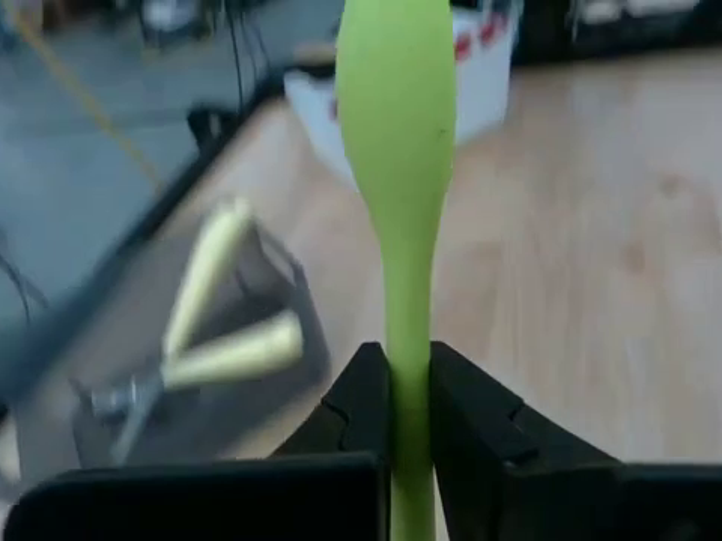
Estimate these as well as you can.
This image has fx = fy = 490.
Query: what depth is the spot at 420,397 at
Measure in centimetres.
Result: 9.0 cm.
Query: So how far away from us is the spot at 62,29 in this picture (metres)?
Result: 5.411 m.
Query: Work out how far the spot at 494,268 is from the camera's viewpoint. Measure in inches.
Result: 13.9 in.
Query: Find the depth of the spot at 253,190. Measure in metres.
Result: 0.519 m.
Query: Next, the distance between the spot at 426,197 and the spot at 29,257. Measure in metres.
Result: 2.769 m.
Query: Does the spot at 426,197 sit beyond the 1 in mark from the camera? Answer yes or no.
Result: Yes.
